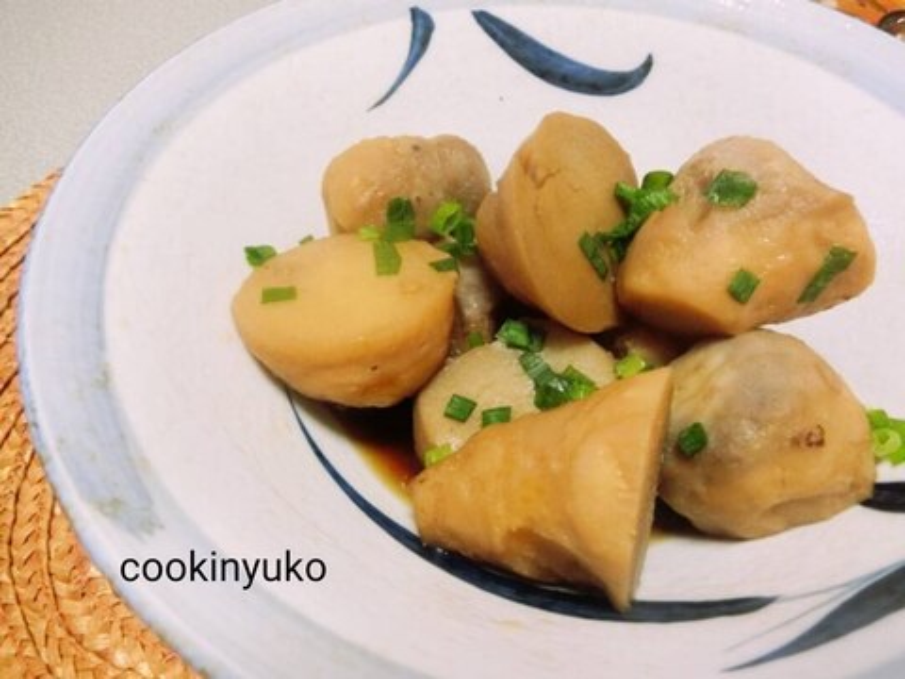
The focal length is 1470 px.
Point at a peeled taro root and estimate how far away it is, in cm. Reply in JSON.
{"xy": [557, 489], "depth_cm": 26.6}
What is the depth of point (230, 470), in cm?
27.4
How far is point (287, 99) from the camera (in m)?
0.34
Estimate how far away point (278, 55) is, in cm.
34.5
